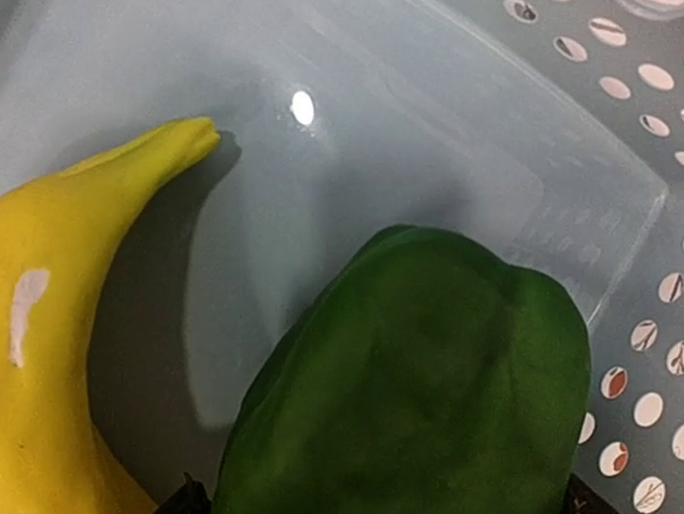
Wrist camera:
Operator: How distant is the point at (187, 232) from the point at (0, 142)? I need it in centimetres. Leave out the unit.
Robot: 6.2
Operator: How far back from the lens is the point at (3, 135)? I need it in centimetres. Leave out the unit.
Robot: 11.3
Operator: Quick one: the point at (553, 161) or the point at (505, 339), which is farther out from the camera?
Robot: point at (553, 161)
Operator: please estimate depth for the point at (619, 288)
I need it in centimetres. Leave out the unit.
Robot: 13.0
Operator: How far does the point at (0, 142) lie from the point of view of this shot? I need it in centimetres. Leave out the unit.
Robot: 11.4
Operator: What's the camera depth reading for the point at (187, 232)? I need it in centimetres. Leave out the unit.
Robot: 12.2
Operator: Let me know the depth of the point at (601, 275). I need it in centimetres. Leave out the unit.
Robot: 13.1
